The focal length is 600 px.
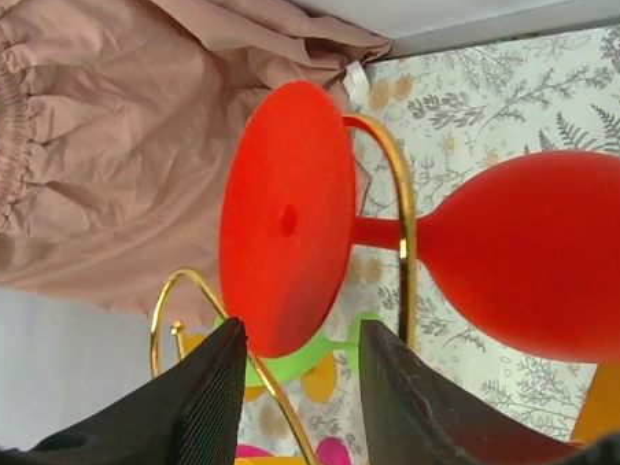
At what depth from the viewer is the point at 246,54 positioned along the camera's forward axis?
2.335 ft

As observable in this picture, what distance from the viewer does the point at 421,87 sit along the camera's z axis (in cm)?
63.0

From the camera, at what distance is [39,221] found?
2.108 feet

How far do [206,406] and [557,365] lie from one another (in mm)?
431

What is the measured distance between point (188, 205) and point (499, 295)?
1.845ft

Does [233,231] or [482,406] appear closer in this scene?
[482,406]

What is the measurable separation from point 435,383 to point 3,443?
843 millimetres

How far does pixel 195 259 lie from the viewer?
29.83 inches

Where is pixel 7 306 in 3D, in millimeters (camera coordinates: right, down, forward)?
(-389, 95, 754)

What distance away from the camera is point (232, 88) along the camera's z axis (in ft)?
2.401

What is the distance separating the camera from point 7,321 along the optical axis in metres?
0.757

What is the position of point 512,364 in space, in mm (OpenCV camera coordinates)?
(170, 111, 495)

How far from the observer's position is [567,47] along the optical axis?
48.9 cm

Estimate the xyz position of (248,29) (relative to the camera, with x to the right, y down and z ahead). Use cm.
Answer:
(-6.1, -20.1, 59.7)

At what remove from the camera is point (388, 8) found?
598mm

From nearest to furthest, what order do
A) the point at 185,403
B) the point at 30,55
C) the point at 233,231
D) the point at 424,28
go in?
the point at 185,403 < the point at 233,231 < the point at 30,55 < the point at 424,28

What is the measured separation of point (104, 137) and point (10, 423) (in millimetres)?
438

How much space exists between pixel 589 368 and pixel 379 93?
1.254 ft

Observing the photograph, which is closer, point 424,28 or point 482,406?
point 482,406

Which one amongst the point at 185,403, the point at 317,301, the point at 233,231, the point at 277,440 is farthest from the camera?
the point at 277,440

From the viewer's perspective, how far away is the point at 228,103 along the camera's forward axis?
0.730 m

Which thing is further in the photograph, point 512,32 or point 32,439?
point 32,439

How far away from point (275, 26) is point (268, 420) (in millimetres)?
503
